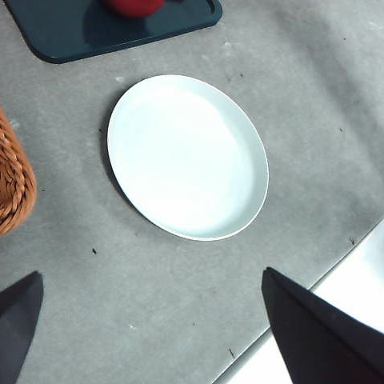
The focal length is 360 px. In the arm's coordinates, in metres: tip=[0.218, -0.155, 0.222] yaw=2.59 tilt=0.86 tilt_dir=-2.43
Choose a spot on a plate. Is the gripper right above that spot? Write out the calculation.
Plate: at (188, 156)
Spot straight below the gripper: (72, 332)
Gap right in the image ≈ 0.106 m
Gap up in the image ≈ 0.180 m
Image right, in the arm's axes = (cos(yaw), sin(yaw)) = (cos(2.59), sin(2.59)) = (-0.852, 0.524)
Image up, in the arm's axes = (-sin(yaw), cos(yaw)) = (-0.524, -0.852)
Move = gap right · image right + gap up · image up = 0.106 · (-0.852, 0.524) + 0.180 · (-0.524, -0.852) = (-0.185, -0.098) m
New position = tip + move = (0.218, -0.155) + (-0.185, -0.098) = (0.033, -0.253) m
Distance to move = √((-0.185)² + (-0.098)²) = 0.209 m
Lined up (within 0.02 m)? 0.209 ≥ 0.02, so no
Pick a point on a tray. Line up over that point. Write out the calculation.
Tray: at (92, 32)
Spot straight below the gripper: (72, 332)
Gap right in the image ≈ -0.010 m, after correcting for the viewing angle (in raw pixels, the point is right of the landing spot)
Gap up in the image ≈ 0.306 m
Image right, in the arm's axes = (cos(yaw), sin(yaw)) = (cos(2.59), sin(2.59)) = (-0.852, 0.524)
Image up, in the arm's axes = (-sin(yaw), cos(yaw)) = (-0.524, -0.852)
Move = gap right · image right + gap up · image up = -0.010 · (-0.852, 0.524) + 0.306 · (-0.524, -0.852) = (-0.152, -0.266) m
New position = tip + move = (0.218, -0.155) + (-0.152, -0.266) = (0.066, -0.421) m
Distance to move = √((-0.152)² + (-0.266)²) = 0.306 m
Already lined up (within 0.02 m)? 0.306 ≥ 0.02, so no
